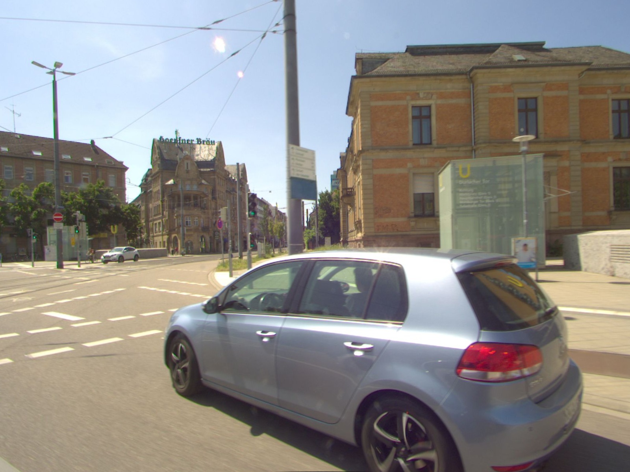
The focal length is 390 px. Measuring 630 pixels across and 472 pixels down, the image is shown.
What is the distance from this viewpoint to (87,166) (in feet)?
223

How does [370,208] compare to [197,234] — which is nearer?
[370,208]

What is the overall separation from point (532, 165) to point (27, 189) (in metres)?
71.7

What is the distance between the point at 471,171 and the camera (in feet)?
48.9

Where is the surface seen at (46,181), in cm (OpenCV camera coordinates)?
(-4350, -839, 6372)

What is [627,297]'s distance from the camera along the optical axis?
8.39 metres

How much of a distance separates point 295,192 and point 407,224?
15.7 m

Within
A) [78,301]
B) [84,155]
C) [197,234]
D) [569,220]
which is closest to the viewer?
[78,301]

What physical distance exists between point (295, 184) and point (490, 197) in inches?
356

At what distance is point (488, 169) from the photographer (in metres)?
14.8

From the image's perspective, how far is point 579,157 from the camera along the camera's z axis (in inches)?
894

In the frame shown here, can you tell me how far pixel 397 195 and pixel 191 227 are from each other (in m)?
62.0

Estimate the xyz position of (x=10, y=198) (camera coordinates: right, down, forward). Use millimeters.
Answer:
(-41059, -4838, 53064)

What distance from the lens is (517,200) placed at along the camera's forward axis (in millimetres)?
14659

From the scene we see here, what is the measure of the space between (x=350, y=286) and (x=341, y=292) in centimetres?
9

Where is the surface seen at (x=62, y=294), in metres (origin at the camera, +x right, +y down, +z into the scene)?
(-7.74, 1.75, 11.99)

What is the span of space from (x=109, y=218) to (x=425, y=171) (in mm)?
55968

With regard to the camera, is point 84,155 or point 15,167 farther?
point 84,155

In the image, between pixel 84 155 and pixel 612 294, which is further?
pixel 84 155

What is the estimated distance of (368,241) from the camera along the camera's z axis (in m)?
23.7

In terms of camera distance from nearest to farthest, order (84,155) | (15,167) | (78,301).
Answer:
(78,301) → (15,167) → (84,155)

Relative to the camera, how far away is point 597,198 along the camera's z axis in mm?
23448

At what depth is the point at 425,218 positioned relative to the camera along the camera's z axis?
23.4 meters
